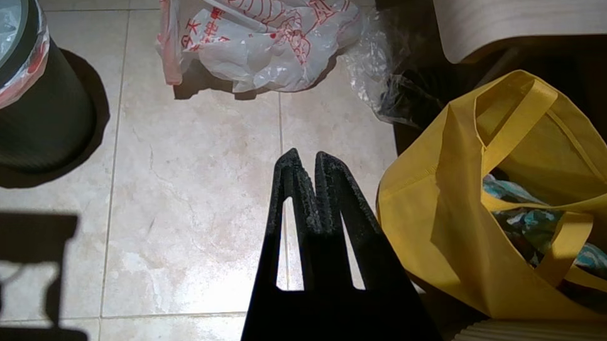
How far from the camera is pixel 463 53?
0.405 meters

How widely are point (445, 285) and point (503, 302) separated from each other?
119mm

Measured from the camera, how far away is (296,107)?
0.780 m

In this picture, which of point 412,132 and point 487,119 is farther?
point 412,132

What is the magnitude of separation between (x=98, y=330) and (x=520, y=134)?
658 mm

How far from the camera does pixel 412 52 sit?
0.764 meters

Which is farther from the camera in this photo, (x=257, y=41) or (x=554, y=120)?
(x=257, y=41)

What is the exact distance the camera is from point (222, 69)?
69.2 cm

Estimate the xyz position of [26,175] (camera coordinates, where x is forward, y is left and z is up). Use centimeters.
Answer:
(69.6, 49.7, -0.9)

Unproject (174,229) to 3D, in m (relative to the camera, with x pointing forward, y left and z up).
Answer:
(0.685, 0.223, -0.101)

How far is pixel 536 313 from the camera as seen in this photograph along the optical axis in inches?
16.80

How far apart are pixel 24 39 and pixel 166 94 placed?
29.5 cm

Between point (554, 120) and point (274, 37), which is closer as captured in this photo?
point (554, 120)

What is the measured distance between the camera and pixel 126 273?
653 mm

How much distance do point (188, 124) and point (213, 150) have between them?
0.072 m

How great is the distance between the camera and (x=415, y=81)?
74.2 centimetres

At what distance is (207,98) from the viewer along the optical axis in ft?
2.532
